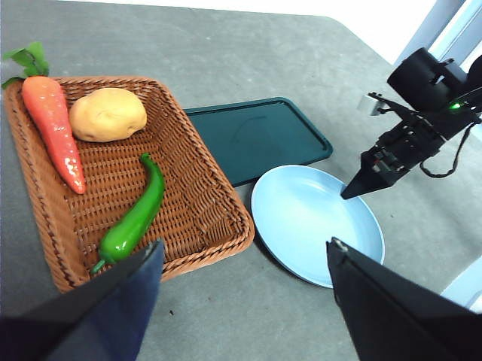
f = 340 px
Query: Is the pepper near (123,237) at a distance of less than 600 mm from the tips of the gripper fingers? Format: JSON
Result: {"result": true}
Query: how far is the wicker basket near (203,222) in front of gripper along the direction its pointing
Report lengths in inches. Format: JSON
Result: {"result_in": 10.4}
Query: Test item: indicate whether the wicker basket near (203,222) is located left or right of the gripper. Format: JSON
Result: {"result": "left"}
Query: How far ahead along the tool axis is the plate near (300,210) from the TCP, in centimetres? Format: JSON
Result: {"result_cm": 35.2}
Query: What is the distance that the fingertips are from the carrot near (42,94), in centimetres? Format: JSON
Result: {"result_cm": 36.6}
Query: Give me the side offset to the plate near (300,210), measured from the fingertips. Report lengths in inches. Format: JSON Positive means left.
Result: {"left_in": -3.1}
